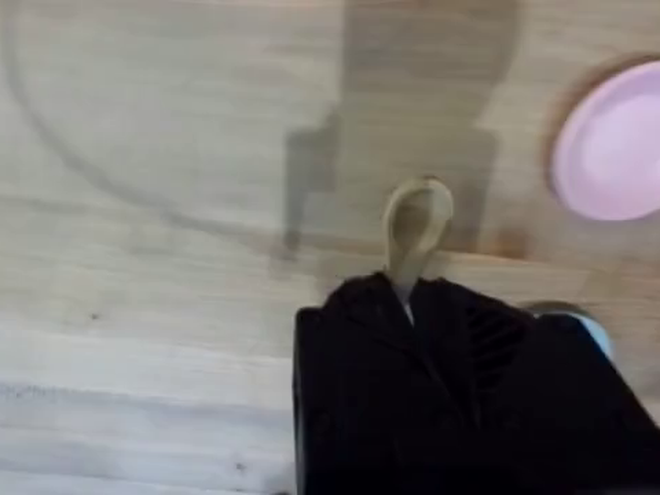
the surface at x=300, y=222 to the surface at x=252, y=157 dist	45 mm
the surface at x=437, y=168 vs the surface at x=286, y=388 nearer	The surface at x=437, y=168
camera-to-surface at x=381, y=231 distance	284 mm
